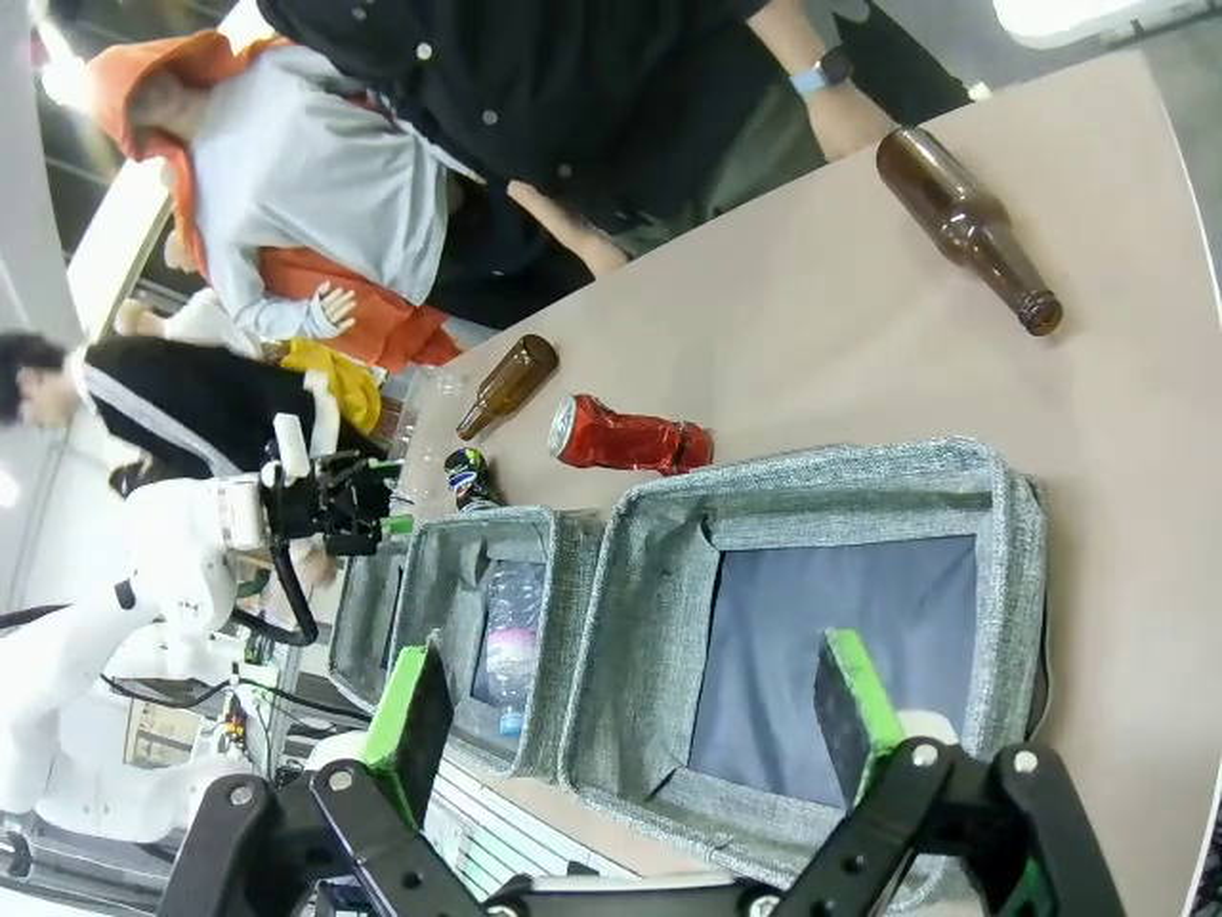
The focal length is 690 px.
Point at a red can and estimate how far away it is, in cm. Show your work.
Pixel: (592, 438)
Edges: (552, 423), (705, 464)
Apparent size = √((705 − 552)² + (464 − 423)²) = 158 px
Physical size ≈ 12.8 cm
Depth = focal length × physical size ÷ apparent size = 690 × 12.8 ÷ 158 = 55.9 cm
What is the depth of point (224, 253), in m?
1.129
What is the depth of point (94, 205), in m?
3.669
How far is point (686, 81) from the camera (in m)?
0.653
